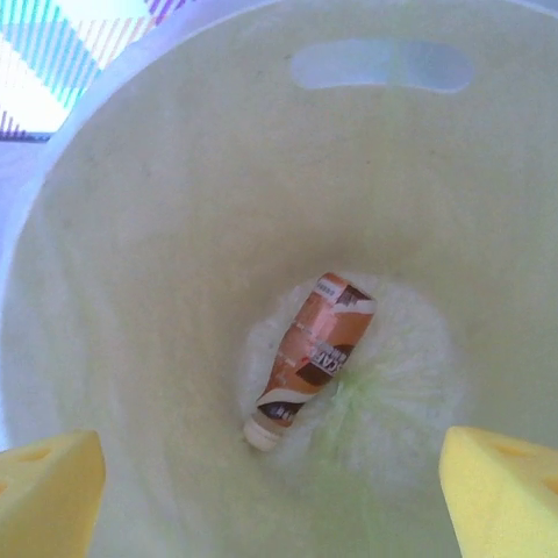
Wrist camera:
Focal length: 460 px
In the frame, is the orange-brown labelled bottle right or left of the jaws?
right
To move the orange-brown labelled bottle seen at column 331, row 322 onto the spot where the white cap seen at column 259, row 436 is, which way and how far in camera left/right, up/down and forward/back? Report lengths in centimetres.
left by 6.1, down by 9.9, forward by 0.8
